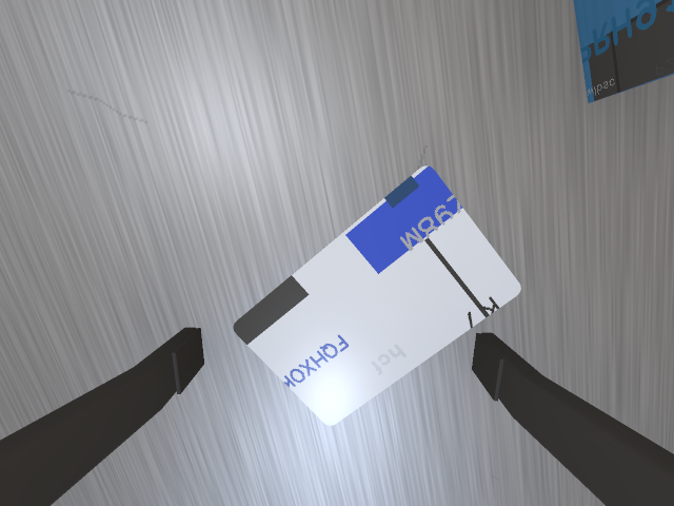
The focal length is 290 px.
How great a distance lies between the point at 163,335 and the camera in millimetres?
103

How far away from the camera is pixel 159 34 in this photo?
83 millimetres

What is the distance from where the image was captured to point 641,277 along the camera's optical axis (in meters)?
0.095

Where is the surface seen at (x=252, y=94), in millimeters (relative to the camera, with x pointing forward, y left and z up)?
(86, 25, 47)

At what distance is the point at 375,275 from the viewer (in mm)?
96

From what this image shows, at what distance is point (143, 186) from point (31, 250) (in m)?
0.047

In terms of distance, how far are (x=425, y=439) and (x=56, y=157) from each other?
16.0 centimetres

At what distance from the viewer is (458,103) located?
8.5cm

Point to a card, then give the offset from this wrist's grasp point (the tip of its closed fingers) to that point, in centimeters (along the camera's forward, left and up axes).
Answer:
(379, 298), offset (-0.5, -1.4, 1.8)

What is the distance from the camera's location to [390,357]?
0.102 m

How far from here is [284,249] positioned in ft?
0.313

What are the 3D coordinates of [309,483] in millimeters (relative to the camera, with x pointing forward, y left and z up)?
(115, 11, -92)

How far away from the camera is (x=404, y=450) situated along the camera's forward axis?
0.111 meters
